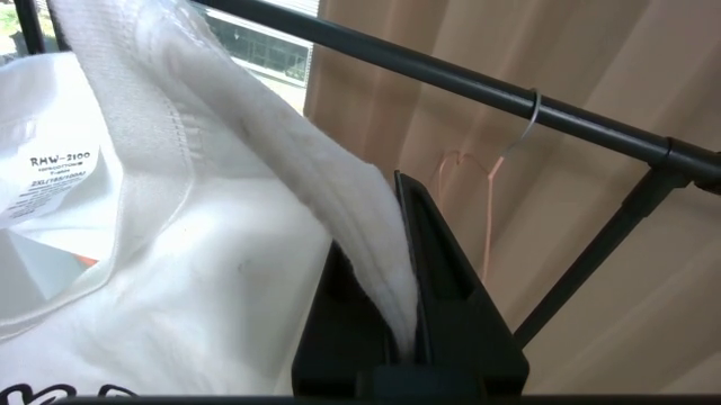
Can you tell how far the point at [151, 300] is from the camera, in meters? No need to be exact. 0.20
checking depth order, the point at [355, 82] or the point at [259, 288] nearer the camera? point at [259, 288]
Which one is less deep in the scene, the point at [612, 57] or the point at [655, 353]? point at [612, 57]
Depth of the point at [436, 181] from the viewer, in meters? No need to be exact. 0.65
